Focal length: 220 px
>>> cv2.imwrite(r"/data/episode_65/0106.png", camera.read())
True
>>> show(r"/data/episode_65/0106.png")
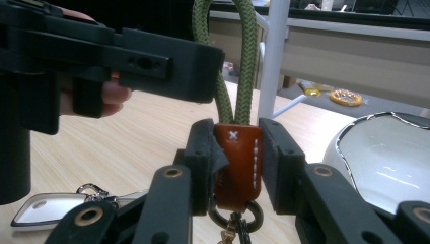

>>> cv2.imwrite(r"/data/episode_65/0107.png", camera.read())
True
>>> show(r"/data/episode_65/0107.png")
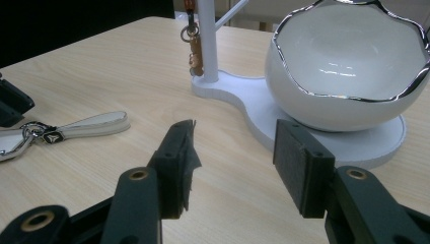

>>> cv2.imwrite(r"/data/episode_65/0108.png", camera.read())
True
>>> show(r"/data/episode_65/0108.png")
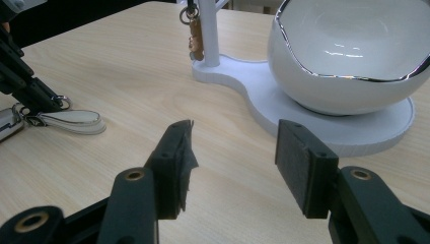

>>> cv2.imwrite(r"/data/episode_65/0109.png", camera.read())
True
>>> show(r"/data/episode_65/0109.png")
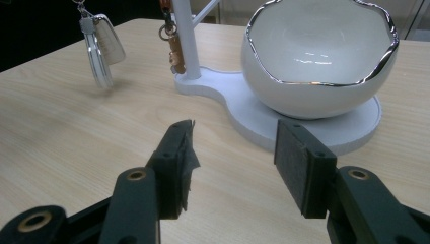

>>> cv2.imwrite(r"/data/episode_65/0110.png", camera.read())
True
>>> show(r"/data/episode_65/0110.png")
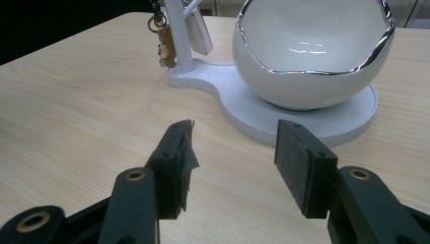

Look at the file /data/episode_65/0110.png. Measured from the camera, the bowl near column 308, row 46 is 23.6 centimeters away.
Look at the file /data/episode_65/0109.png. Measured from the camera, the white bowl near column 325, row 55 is 24.0 centimeters away.
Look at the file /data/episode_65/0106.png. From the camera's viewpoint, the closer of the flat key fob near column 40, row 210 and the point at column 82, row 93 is the point at column 82, row 93.
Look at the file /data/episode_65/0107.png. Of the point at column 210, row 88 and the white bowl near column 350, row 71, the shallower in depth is the white bowl near column 350, row 71.
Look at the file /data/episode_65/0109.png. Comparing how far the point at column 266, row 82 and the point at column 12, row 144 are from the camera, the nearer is the point at column 266, row 82.
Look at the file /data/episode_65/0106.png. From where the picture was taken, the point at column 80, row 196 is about 25.2 centimeters away.
